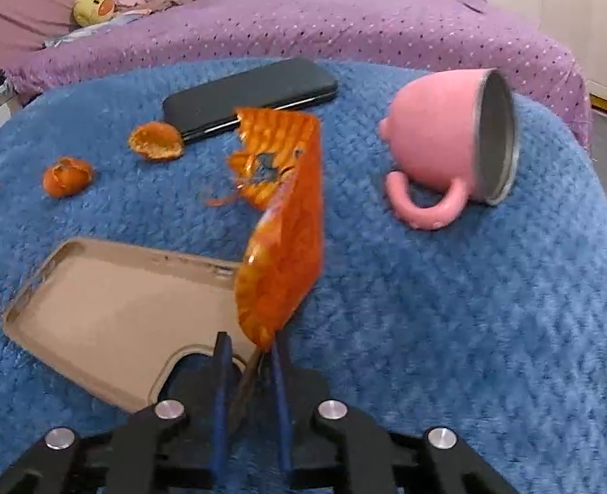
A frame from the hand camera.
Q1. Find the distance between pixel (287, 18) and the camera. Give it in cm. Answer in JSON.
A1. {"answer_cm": 83.8}

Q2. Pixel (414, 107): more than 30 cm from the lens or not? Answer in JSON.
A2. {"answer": false}

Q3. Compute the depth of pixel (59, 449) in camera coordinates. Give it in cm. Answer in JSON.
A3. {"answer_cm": 5.3}

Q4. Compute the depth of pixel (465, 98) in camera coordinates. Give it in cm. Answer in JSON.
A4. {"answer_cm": 15.8}

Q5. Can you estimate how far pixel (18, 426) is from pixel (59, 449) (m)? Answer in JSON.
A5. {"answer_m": 0.100}

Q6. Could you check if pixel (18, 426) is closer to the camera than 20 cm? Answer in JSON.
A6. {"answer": true}

